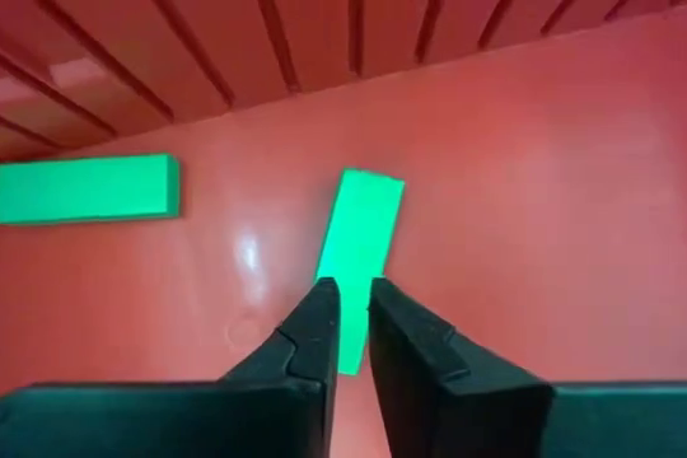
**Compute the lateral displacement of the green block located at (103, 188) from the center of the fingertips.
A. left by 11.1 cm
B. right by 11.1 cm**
A.

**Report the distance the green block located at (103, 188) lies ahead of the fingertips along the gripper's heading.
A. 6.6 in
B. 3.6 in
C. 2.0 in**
B.

